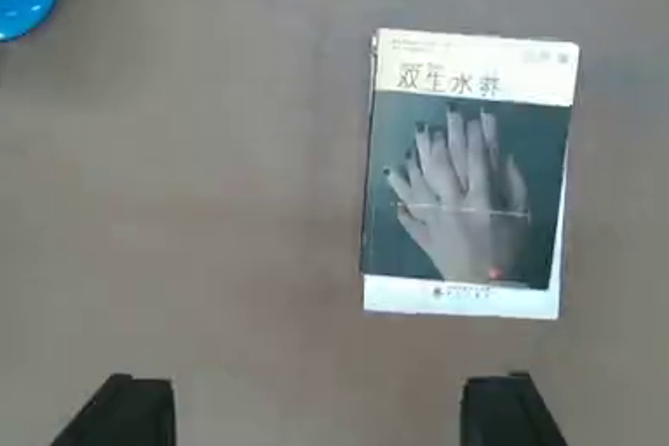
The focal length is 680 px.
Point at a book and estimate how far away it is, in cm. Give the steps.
Location: (471, 110)
Opposite edges: (459, 314), (476, 34)
Span in pixels = sqrt((476 - 459)^2 + (314 - 34)^2) = 281 px
True span ≈ 24.2 cm
Distance = focal length * true span / span in pixels = 680 * 24.2 / 281 = 58.6 cm
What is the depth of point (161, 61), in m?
0.622
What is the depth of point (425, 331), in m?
0.645
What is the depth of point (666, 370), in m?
0.641
